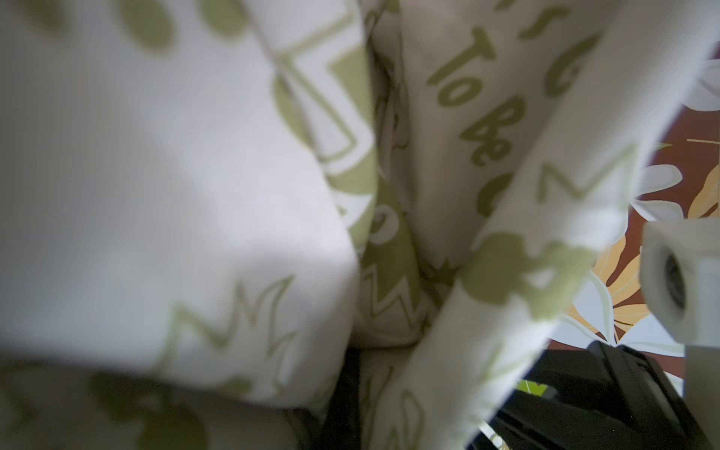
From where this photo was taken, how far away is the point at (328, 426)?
6.1cm.
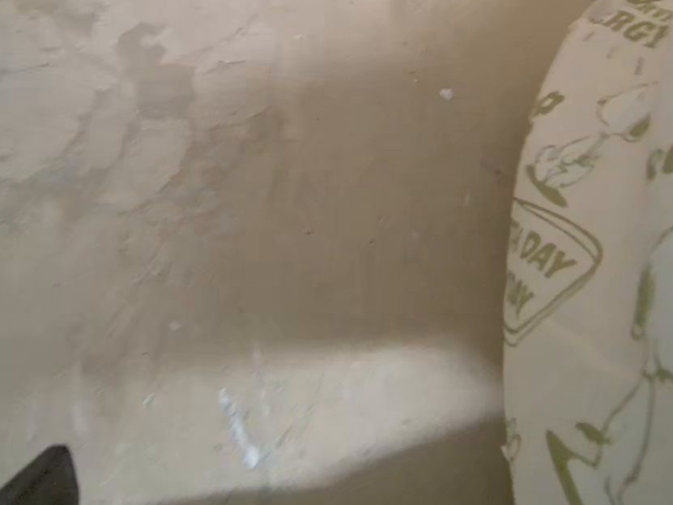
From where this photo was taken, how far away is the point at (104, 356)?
20.2cm.
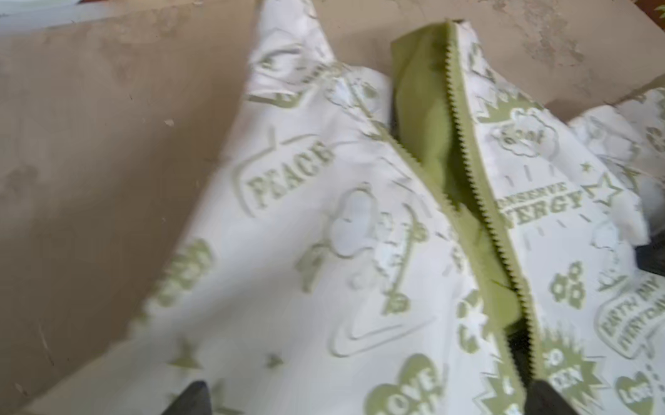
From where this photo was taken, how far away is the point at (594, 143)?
32.0cm.
